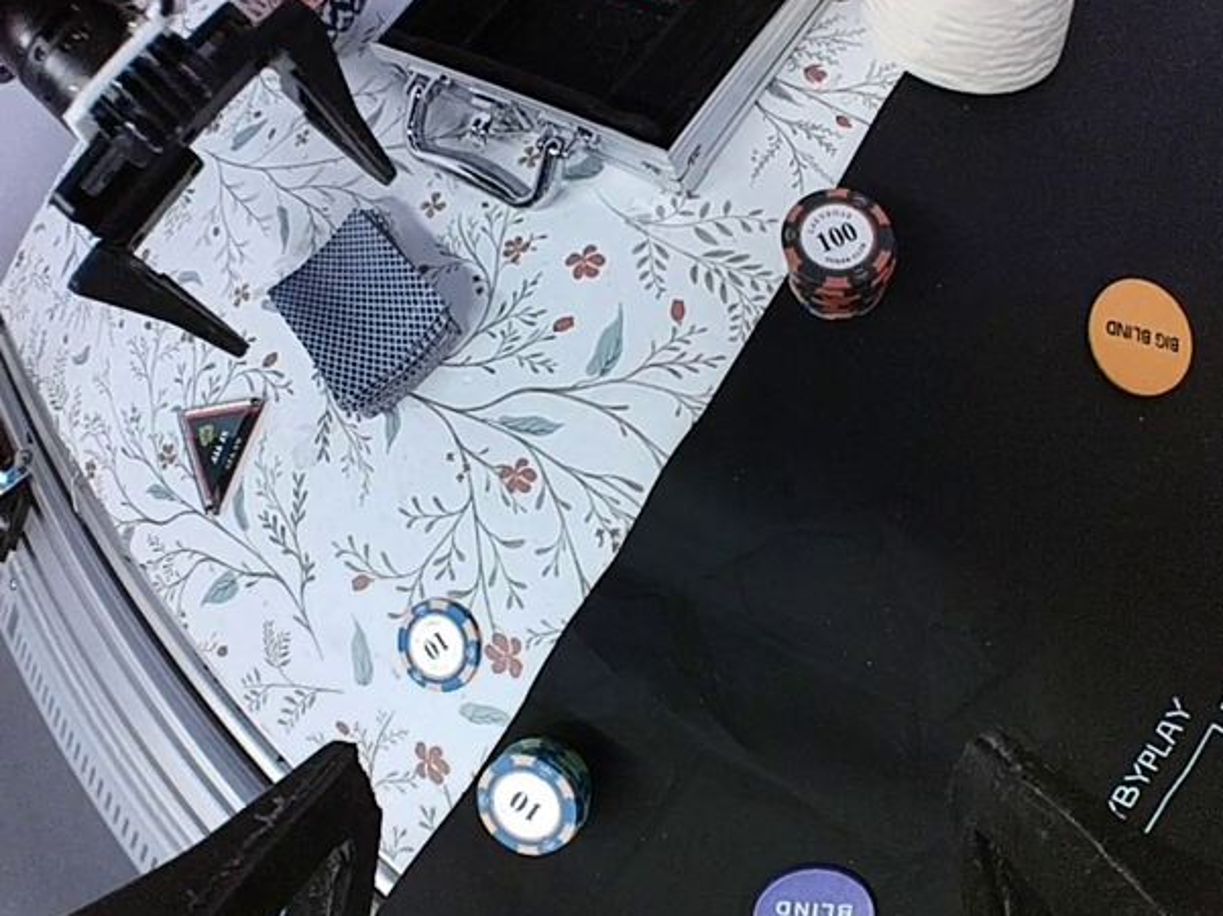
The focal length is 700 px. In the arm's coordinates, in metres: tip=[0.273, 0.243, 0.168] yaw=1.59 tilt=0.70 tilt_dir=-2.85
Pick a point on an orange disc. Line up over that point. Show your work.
Orange disc: at (1142, 336)
Going straight down, the gripper lands at: (759, 664)
Offset right in the image ≈ 0.165 m
Offset up in the image ≈ 0.113 m
Image right, in the arm's axes = (cos(yaw), sin(yaw)) = (cos(1.59), sin(1.59)) = (-0.019, 1.000)
Image up, in the arm's axes = (-sin(yaw), cos(yaw)) = (-1.000, -0.019)
Move = offset right * image right + offset up * image up = 0.165 * (-0.019, 1.000) + 0.113 * (-1.000, -0.019) = (-0.116, 0.163) m
Target = tip + move = (0.273, 0.243) + (-0.116, 0.163) = (0.157, 0.406) m
Distance to move = sqrt((-0.116)^2 + 0.163^2) = 0.200 m
Already lined up (within 0.02 m)? 0.200 >= 0.02, so no
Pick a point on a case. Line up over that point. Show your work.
Case: at (540, 25)
Going straight down, the gripper lands at: (759, 664)
Offset right in the image ≈ -0.090 m
Offset up in the image ≈ 0.311 m
Image right, in the arm's axes = (cos(yaw), sin(yaw)) = (cos(1.59), sin(1.59)) = (-0.019, 1.000)
Image up, in the arm's axes = (-sin(yaw), cos(yaw)) = (-1.000, -0.019)
Move = offset right * image right + offset up * image up = -0.090 * (-0.019, 1.000) + 0.311 * (-1.000, -0.019) = (-0.309, -0.096) m
Target = tip + move = (0.273, 0.243) + (-0.309, -0.096) = (-0.036, 0.147) m
Distance to move = sqrt((-0.309)^2 + (-0.096)^2) = 0.324 m
Already lined up (within 0.02 m)? 0.324 >= 0.02, so no
